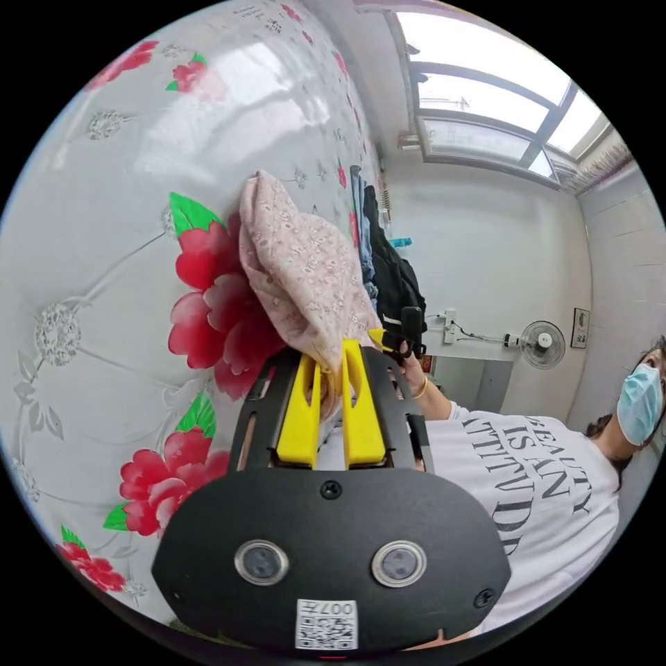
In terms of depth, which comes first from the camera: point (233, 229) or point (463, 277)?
Point (233, 229)
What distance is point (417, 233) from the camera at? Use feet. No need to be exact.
5 feet
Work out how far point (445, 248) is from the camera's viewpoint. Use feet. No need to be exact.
5 feet
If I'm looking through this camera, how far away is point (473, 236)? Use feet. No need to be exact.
4 feet
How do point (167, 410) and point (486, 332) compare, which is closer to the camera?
Point (167, 410)
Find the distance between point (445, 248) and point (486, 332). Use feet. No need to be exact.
3 feet
